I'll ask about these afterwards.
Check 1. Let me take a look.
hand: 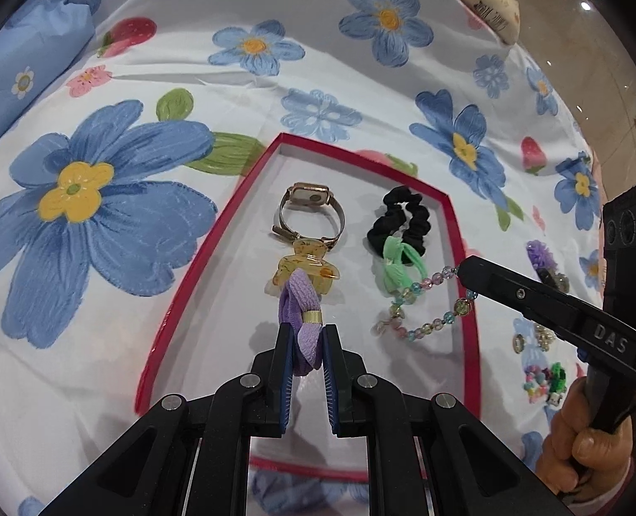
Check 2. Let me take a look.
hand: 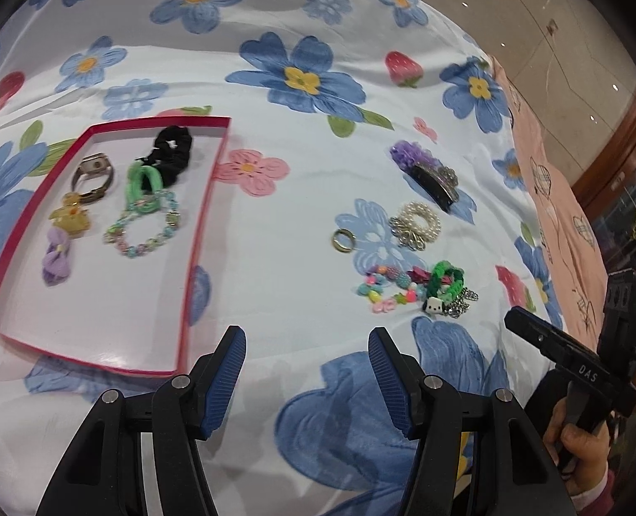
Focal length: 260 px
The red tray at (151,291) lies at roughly 6 inches from the camera.
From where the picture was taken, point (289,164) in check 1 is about 10 inches away.
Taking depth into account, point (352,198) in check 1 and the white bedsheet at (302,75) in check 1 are 9 inches apart.
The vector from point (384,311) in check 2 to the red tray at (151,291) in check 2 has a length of 7 inches.
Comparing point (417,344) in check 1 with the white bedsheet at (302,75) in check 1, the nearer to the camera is point (417,344) in check 1.
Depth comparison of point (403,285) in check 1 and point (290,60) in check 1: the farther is point (290,60) in check 1.
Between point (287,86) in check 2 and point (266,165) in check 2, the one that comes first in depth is point (266,165) in check 2.
